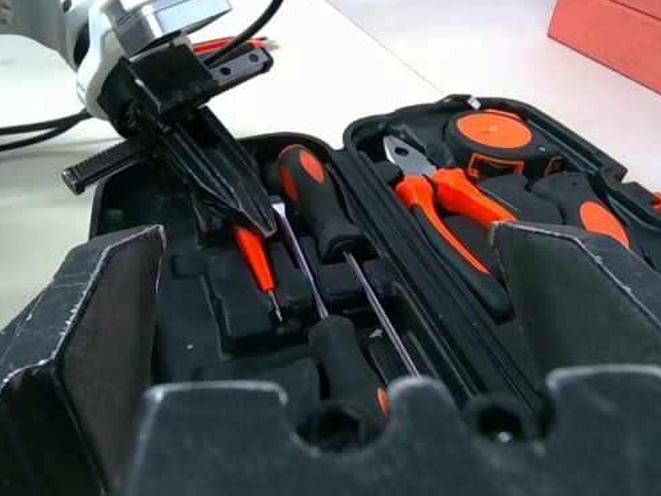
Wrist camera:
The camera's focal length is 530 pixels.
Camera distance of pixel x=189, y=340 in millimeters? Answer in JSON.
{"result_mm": 222}
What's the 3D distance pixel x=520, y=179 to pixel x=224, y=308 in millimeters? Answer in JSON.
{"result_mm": 179}
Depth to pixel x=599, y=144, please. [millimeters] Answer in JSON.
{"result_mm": 383}
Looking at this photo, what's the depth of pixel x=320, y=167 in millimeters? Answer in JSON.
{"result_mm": 294}
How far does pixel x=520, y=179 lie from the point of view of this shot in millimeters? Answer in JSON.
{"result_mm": 299}
